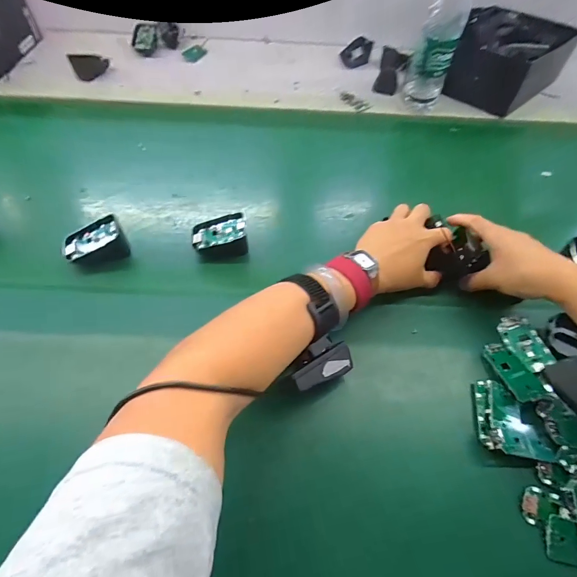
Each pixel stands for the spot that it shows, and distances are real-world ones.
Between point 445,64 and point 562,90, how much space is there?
486 mm

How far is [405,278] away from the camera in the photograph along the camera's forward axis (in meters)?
0.376

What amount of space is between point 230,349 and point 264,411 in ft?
0.361

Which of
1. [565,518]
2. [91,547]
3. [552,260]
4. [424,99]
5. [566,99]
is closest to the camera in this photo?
[91,547]

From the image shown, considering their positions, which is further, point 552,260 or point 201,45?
point 201,45

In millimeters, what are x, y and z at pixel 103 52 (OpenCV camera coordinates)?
(-369, -471, 697)

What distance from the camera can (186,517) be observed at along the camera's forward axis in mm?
160

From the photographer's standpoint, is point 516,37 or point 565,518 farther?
point 516,37

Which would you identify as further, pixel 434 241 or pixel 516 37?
pixel 516 37

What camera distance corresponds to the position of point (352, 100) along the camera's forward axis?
25.35 inches

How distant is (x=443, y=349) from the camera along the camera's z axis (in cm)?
37.0

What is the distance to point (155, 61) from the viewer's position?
2.348ft

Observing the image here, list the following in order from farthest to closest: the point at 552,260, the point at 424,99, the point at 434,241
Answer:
the point at 424,99
the point at 434,241
the point at 552,260

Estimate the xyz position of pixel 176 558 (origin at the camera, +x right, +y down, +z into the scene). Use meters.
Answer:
(-0.047, 0.114, 0.148)

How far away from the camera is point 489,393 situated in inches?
13.31

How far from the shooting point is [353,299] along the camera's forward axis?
1.064 ft

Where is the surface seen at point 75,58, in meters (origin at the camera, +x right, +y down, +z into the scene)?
(-0.392, -0.423, 0.645)

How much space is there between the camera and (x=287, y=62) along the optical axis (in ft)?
2.440

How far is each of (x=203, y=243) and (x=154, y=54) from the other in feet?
1.824

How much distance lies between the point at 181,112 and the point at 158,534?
28.89 inches

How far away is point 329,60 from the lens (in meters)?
0.741

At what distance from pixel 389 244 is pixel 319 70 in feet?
1.797

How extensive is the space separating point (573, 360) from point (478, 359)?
0.083 m
